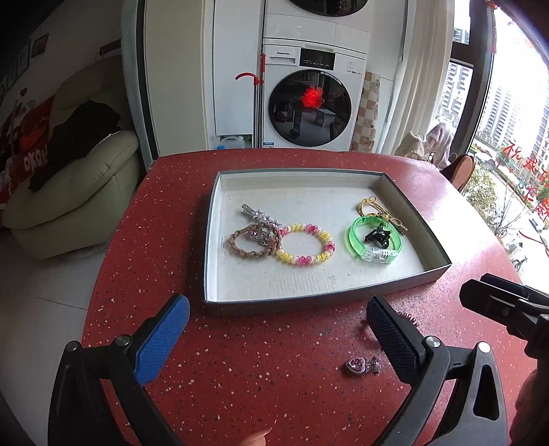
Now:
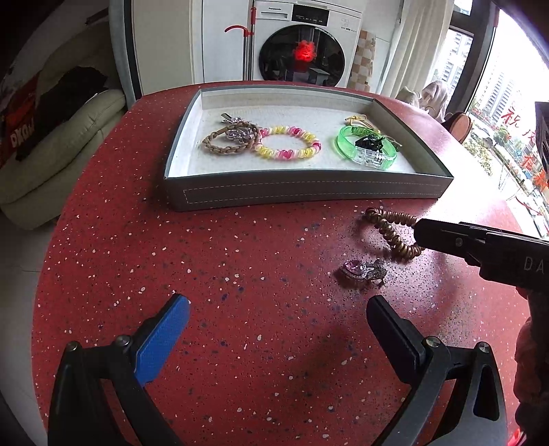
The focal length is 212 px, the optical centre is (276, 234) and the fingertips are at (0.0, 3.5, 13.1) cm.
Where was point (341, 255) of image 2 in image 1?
[347, 353]
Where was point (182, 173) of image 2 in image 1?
[215, 285]
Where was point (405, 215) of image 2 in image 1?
[404, 313]
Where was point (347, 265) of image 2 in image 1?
[350, 363]
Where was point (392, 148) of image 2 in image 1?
[398, 238]
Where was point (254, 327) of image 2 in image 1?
[281, 409]
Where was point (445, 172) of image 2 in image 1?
[444, 256]
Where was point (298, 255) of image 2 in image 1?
[313, 356]
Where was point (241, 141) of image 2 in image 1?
[263, 242]
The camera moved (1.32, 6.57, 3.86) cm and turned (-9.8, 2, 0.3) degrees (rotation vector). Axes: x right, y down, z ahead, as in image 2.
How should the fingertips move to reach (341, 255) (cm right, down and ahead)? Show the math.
In image 1: (347, 353)
Lens distortion: too large to triangulate
Estimated depth ≈ 14.9 cm
Right of the camera ≈ 4.7 cm
Down from the camera ≈ 1.6 cm
From the fingertips = (right, down, depth) - fingertips = (4.7, 1.6, 14.9) - (0.0, 3.5, 13.1) = (4.7, -1.9, 1.8) cm
Between the fingers? no
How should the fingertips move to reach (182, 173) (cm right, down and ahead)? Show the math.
In image 1: (215, 285)
Lens distortion: too large to triangulate
Estimated depth ≈ 17.2 cm
Right of the camera ≈ -8.5 cm
Down from the camera ≈ -5.5 cm
From the fingertips = (right, down, depth) - fingertips = (-8.5, -5.5, 17.2) - (0.0, 3.5, 13.1) = (-8.5, -9.0, 4.1) cm
Between the fingers? no
